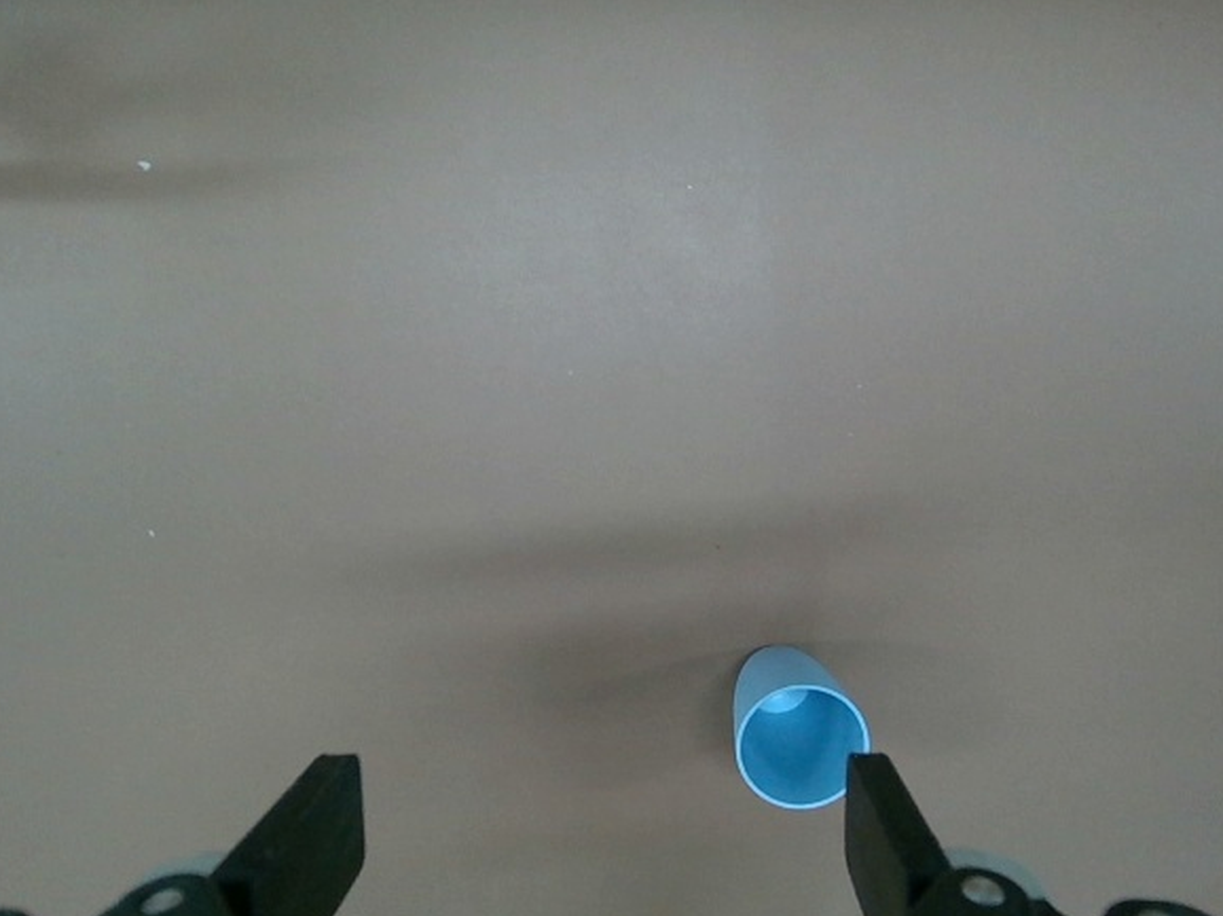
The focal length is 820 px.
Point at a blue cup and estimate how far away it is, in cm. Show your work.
Location: (796, 733)
Edges: (801, 650), (801, 809)
Size in pixels = 809 - 650 = 159 px
Actual size: about 10.0 cm
Distance from the camera = focal length * actual size / size in pixels = 820 * 10.0 / 159 = 51.6 cm
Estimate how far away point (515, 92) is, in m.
0.52
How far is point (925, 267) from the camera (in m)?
0.55
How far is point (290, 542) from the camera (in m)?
0.57
